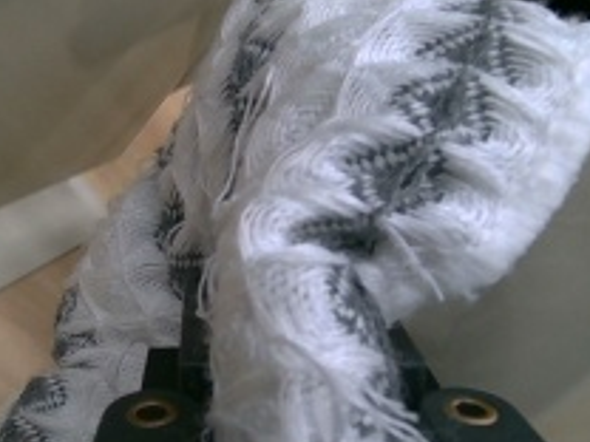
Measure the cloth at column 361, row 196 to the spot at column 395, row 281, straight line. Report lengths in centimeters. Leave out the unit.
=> 1.2
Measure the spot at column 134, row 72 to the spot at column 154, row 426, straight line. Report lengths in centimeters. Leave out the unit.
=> 10.9
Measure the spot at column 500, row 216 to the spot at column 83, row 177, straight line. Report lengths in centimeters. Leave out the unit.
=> 16.5
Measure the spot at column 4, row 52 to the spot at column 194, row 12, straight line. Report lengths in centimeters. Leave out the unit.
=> 5.9
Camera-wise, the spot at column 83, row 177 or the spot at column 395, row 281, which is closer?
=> spot at column 395, row 281
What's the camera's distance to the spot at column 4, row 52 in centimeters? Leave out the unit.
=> 10.5
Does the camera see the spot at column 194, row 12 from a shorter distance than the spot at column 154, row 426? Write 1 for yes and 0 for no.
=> 0
